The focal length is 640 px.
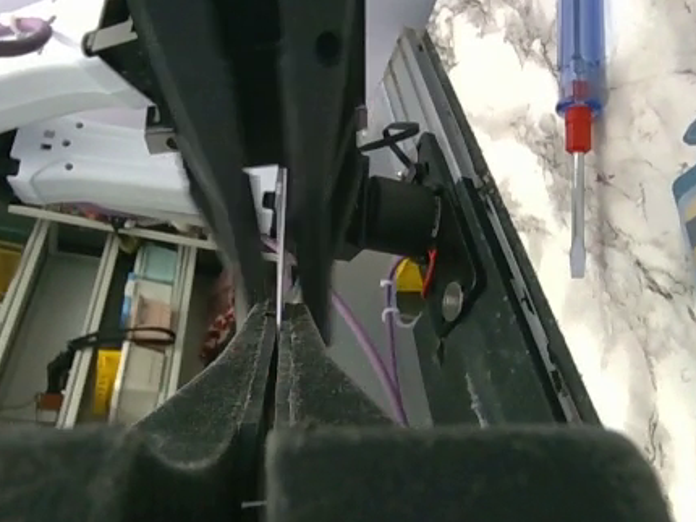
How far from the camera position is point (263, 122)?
0.174 metres

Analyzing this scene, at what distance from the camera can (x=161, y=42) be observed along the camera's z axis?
158 mm

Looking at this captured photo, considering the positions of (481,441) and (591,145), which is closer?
(481,441)

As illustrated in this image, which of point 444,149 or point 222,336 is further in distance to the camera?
point 222,336

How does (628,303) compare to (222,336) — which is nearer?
(628,303)

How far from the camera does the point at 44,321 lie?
272.0cm

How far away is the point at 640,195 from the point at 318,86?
0.221 meters

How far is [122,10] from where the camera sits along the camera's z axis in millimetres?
301

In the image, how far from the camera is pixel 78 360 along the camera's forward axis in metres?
2.534

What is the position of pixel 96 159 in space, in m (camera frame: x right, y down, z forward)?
(-0.180, -0.072, 0.441)

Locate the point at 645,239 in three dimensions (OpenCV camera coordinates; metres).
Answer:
(0.145, -0.011, 0.317)

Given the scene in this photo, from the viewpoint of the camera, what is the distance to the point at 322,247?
0.171 meters

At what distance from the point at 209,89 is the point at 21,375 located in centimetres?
277.3

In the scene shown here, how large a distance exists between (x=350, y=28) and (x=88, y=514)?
0.154m

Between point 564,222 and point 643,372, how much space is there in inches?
4.22

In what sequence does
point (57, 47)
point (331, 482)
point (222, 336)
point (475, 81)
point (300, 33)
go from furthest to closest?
point (222, 336) > point (475, 81) > point (57, 47) > point (300, 33) > point (331, 482)

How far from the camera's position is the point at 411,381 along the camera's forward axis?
1.794 feet

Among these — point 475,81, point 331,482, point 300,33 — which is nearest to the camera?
point 331,482

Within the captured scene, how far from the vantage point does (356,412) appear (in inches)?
3.31

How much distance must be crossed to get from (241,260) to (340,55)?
0.060 meters

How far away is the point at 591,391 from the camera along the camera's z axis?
13.26 inches

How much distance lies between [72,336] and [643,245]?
276.3cm

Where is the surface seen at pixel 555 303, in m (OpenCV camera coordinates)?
(0.121, 0.025, 0.378)
